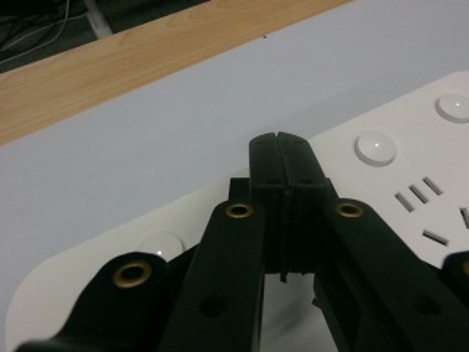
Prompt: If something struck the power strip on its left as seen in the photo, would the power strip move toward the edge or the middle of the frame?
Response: the edge

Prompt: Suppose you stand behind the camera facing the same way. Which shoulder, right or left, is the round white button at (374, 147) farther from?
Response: left

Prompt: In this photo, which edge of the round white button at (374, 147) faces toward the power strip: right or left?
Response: right

